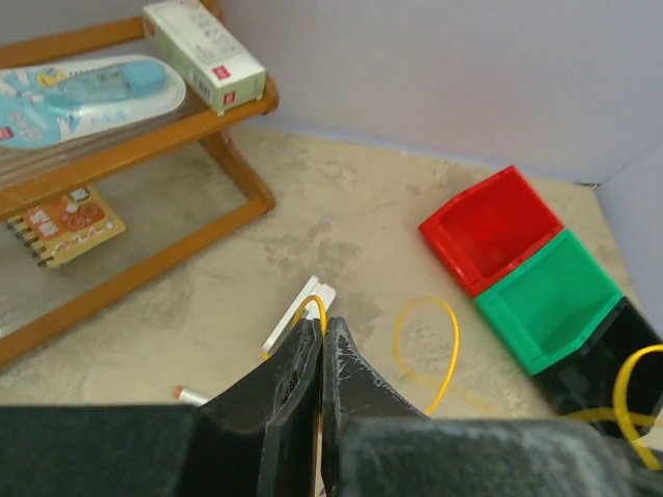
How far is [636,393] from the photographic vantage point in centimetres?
56.8

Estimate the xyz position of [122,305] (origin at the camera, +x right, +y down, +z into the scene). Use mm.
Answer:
(-213, 59, 461)

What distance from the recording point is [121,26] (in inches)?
16.51

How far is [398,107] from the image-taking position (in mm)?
633

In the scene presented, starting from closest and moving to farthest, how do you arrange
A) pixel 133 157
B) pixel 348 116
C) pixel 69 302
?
pixel 133 157 < pixel 69 302 < pixel 348 116

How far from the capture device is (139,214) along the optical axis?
511 millimetres

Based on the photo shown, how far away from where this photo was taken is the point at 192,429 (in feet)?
0.11

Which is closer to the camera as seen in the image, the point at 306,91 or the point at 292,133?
the point at 306,91

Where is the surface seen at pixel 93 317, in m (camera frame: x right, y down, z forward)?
(-0.236, 0.068, 0.447)

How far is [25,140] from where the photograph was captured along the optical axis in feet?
1.12

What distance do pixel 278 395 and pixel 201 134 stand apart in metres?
0.36

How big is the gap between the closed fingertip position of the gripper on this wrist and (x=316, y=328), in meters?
0.02

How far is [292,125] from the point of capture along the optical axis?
64.7 cm

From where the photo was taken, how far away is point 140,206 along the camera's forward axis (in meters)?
0.52

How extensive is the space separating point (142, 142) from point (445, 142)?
48.5 centimetres

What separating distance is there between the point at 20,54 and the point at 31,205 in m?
0.14

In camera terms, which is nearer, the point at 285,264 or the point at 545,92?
the point at 285,264

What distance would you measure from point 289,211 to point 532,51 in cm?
37.5

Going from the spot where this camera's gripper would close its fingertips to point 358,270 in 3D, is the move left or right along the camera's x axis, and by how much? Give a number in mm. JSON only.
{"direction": "right", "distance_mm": 38}

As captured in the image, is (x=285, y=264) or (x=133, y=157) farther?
(x=285, y=264)

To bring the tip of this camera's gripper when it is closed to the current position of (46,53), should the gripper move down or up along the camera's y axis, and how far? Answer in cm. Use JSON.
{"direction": "up", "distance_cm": 19.2}

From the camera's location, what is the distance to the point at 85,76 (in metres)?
0.37

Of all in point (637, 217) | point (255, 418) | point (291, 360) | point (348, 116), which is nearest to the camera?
point (255, 418)

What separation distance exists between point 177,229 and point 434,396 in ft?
1.18

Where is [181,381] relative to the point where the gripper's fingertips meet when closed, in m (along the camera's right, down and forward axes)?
(-0.146, 0.106, 0.298)

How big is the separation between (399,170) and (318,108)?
156 mm

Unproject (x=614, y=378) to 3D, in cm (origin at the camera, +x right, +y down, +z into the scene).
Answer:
(38.7, 17.7, 58.7)
